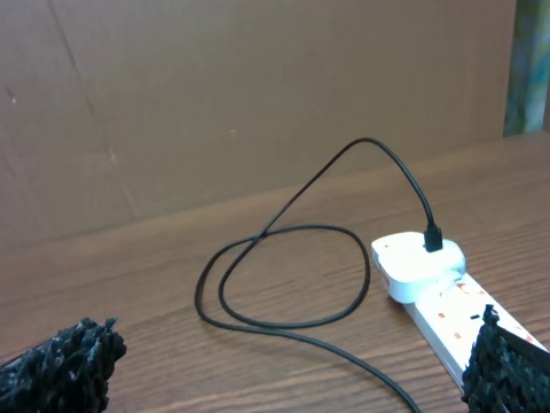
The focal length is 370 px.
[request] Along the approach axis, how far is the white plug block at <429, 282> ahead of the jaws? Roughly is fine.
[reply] ~18 centimetres
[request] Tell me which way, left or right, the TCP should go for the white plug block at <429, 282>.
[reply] Right
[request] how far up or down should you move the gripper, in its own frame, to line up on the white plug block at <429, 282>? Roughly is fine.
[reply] 11 centimetres down
